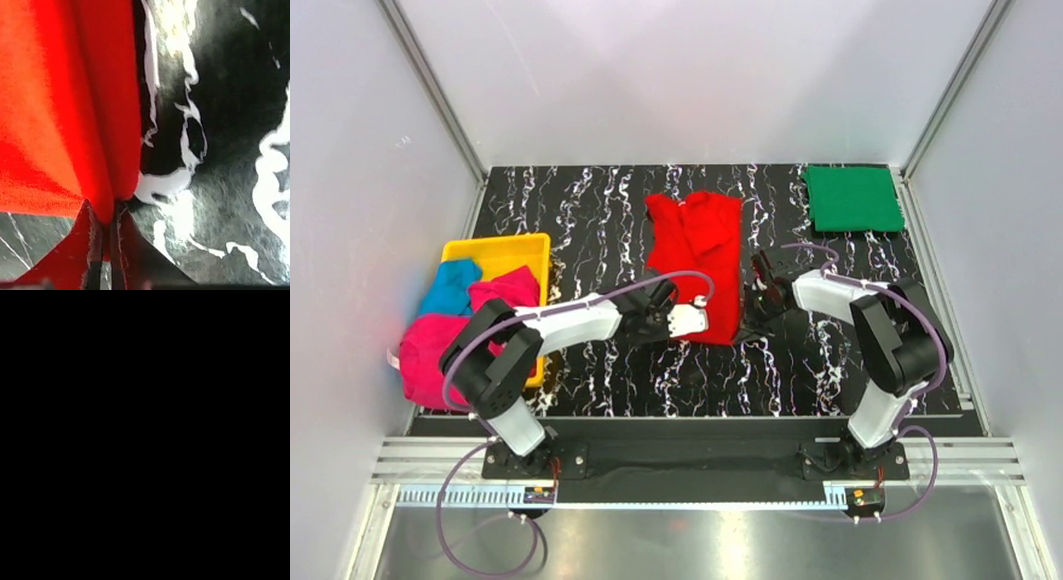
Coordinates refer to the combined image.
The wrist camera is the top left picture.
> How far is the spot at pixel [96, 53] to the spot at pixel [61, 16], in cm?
Approximately 1.3 cm.
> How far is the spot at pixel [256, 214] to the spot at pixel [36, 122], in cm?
Approximately 7.3 cm.
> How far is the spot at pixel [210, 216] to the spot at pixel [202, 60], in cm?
Approximately 5.6 cm.
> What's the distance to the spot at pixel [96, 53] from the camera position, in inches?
Roughly 4.2 in from the viewpoint.
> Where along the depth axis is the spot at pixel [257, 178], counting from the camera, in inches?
That's 4.5 in.
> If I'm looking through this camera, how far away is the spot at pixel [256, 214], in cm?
Approximately 12.4 cm.
